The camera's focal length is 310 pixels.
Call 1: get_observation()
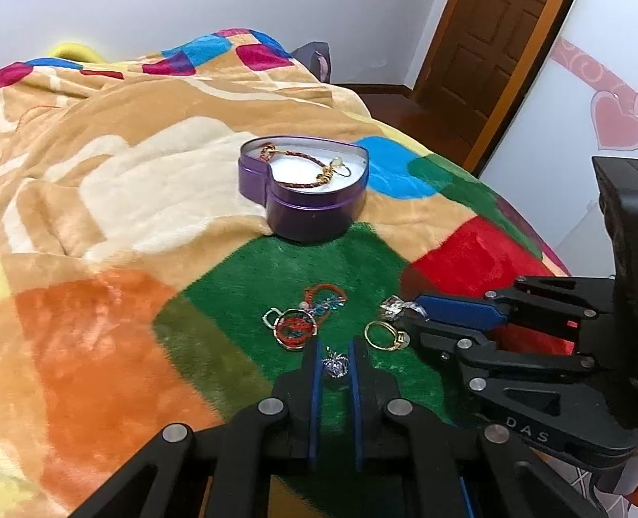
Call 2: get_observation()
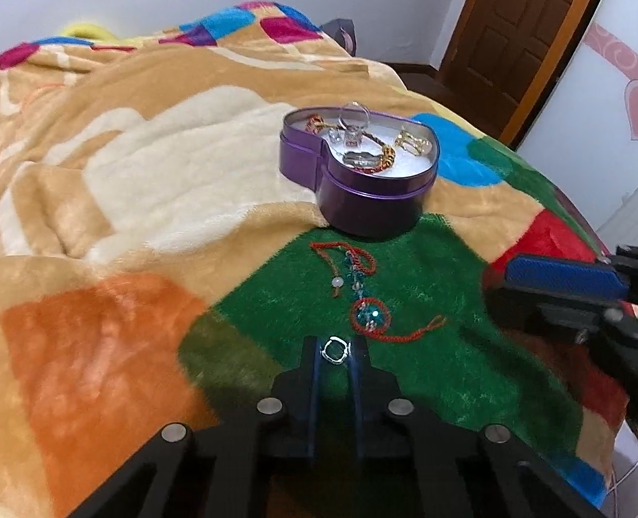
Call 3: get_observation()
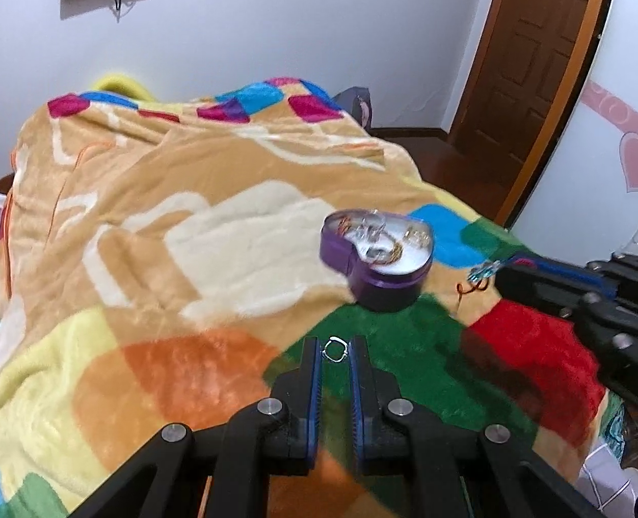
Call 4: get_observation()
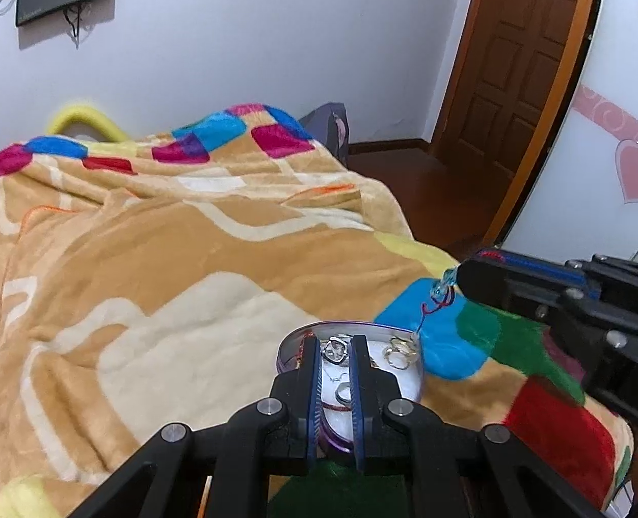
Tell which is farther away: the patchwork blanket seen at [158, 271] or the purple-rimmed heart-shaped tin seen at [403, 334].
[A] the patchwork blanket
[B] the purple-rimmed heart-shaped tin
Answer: [A]
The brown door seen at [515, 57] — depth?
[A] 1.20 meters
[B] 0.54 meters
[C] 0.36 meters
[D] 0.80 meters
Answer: [A]
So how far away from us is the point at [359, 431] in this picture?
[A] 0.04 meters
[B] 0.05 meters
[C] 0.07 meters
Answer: [C]
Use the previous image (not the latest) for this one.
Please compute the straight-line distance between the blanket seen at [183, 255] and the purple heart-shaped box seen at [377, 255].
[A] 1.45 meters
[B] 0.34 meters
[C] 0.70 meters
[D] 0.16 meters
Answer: [D]
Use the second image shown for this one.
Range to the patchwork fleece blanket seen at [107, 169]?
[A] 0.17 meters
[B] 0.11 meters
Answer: [A]
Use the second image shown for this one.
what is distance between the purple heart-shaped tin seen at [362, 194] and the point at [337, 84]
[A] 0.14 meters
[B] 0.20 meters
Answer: [B]
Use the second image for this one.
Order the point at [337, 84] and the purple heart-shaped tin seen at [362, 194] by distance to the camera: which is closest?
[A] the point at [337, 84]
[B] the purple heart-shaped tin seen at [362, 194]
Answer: [B]
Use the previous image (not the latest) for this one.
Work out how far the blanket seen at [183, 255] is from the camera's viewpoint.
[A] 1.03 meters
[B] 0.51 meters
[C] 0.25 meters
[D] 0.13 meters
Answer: [C]
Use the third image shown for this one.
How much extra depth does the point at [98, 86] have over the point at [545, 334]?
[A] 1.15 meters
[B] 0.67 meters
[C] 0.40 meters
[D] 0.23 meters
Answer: [B]
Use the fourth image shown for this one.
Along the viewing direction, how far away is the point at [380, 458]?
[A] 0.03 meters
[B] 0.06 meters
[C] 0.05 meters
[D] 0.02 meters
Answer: [B]
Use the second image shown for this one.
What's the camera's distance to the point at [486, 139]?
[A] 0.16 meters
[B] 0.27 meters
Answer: [B]
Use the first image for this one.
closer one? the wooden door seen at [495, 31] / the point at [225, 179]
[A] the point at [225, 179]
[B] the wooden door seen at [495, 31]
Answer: [A]
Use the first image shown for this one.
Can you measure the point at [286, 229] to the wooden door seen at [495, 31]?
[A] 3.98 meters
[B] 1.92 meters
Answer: [B]
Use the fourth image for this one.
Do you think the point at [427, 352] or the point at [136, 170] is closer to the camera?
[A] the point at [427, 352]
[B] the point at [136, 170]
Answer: [A]
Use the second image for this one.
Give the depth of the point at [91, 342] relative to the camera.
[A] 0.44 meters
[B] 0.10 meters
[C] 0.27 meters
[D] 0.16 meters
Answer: [B]
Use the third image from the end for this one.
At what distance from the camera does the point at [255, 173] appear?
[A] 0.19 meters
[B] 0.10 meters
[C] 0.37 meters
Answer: [A]
